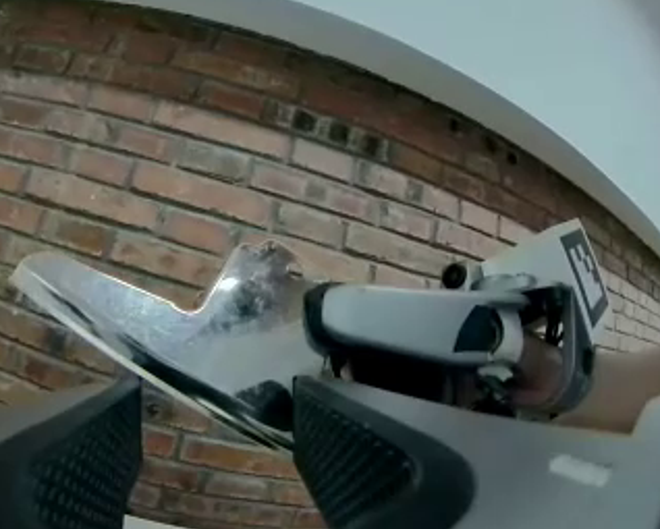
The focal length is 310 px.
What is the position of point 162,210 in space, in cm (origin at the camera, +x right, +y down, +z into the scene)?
(-24.9, -8.1, 42.2)

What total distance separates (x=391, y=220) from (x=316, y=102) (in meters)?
0.25

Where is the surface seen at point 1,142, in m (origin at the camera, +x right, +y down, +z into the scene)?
(-0.516, -0.198, 0.296)

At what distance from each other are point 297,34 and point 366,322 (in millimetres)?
490

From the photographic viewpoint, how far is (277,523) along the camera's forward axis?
51.1 centimetres

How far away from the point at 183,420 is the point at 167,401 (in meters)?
0.04

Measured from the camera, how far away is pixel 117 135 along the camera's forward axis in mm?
384

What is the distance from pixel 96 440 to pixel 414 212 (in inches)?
23.55

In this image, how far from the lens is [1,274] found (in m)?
0.31

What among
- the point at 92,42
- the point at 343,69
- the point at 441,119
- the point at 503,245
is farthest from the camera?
the point at 503,245

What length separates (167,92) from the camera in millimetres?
415

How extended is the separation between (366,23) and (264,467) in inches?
28.41

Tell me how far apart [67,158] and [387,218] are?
553mm

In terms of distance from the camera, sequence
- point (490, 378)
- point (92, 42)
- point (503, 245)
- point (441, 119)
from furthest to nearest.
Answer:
point (503, 245)
point (441, 119)
point (92, 42)
point (490, 378)

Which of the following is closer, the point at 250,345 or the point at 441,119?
the point at 250,345

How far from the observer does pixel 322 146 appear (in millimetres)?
525

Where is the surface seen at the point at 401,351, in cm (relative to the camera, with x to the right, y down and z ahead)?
(2.9, 3.4, 12.8)

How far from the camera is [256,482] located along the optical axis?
491mm

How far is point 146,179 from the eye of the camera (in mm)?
406

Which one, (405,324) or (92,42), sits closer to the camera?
(405,324)

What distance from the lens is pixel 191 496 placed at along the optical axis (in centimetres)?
44.6

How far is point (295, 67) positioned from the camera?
0.51 m
